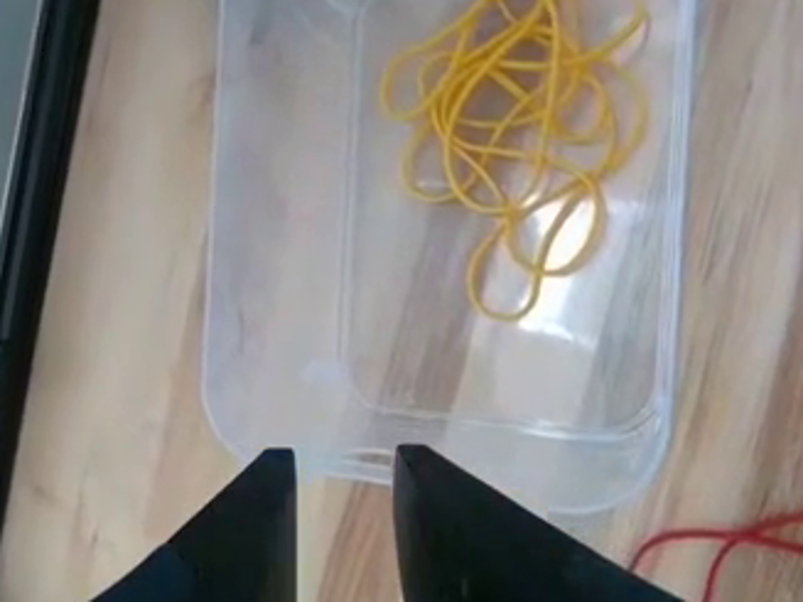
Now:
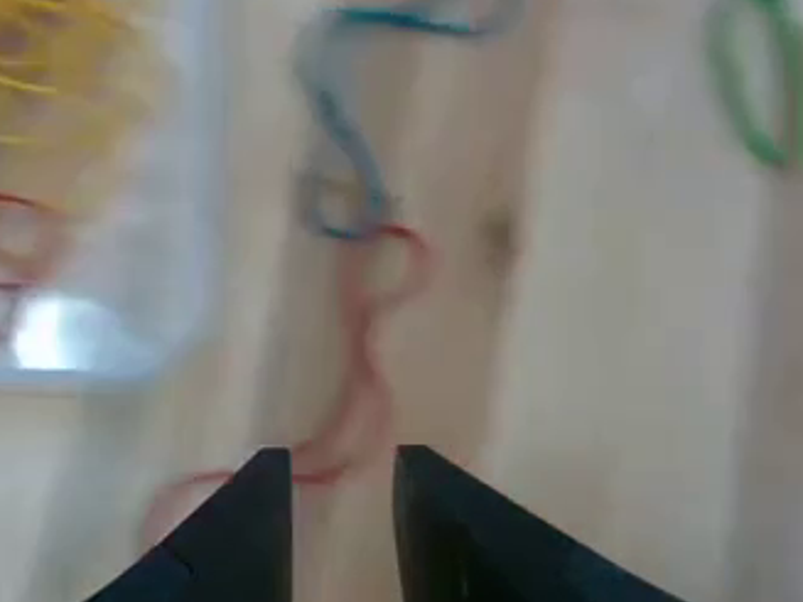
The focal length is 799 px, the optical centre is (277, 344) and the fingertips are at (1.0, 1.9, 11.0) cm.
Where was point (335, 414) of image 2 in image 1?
out of view
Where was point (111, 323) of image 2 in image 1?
[586, 379]
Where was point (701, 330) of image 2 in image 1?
out of view
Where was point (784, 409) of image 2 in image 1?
out of view
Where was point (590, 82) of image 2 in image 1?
out of view
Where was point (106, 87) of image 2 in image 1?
[584, 137]
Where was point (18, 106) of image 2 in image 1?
[499, 171]
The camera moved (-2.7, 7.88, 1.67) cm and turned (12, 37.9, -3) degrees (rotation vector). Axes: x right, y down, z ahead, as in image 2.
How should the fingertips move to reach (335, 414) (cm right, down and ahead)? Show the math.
Match in image 1: out of view, so can't triangulate
Estimated depth ≈ 25.8 cm
Right of the camera = (x - centre x) × depth / focal length = (335 - 277) × 25.8 / 799 = 1.9 cm
Down from the camera = (y - centre y) × depth / focal length = (414 - 344) × 25.8 / 799 = 2.3 cm
Offset = (right, down, depth) - fingertips = (1.9, 2.3, 25.8) - (1.0, 1.9, 11.0) = (0.9, 0.4, 14.8) cm
Would the fingertips close on that exact spot? no
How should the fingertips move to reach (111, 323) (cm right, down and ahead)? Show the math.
Match in image 1: (586, 379)
Lens distortion: small
With the camera's turn undone = (586, 379) rotated by (-12, -37.9, 3) degrees = (29, 556)
Parallax in y = 556 - 323 = 233 px
Pixels from centre = 556 - 344 = 212 px
Depth = (focal length × move down - pixels from centre × move ahead) / parallax = (799 × 7.88 - 212 × 1.67) / 233 = (6296.12 - 354.04) / 233 = 5942.08 / 233 = 25.5 cm
Right of the camera = (x - centre x) × depth / focal length = (111 - 277) × 25.5 / 799 = -5.3 cm
Down from the camera = (y - centre y) × depth / focal length = (323 - 344) × 25.5 / 799 = -0.7 cm
Offset = (right, down, depth) - fingertips = (-5.3, -0.7, 25.5) - (1.0, 1.9, 11.0) = (-6.3, -2.6, 14.5) cm
Would the fingertips close on that exact spot? no
